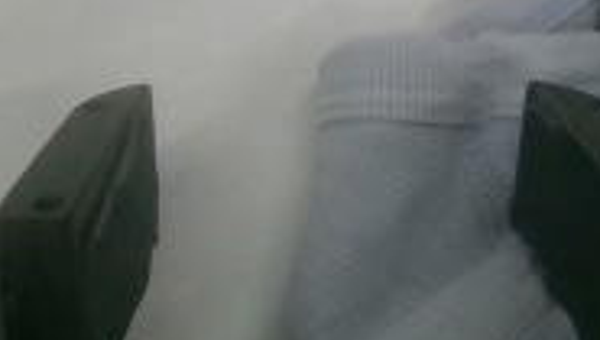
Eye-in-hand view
Prompt: Less than 60 mm from the camera: is that where the point at column 296, row 137 is?
Response: no

Prompt: Who is nearer to the camera, the point at column 578, row 273 or the point at column 575, row 79? Reply in plain English.
Response: I'd say the point at column 578, row 273.

Prompt: Tell me the distance between the camera and the point at column 455, row 182. [mm] A rough figure will do. Reply in plain English.
Response: 105 mm.

